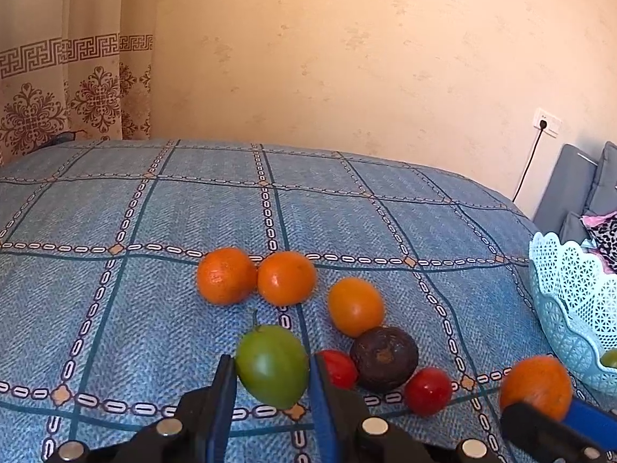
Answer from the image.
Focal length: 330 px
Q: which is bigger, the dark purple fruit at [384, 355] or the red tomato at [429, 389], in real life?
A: dark purple fruit
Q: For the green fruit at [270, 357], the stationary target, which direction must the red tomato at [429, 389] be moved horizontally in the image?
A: left
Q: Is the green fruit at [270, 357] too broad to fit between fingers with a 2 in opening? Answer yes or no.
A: No
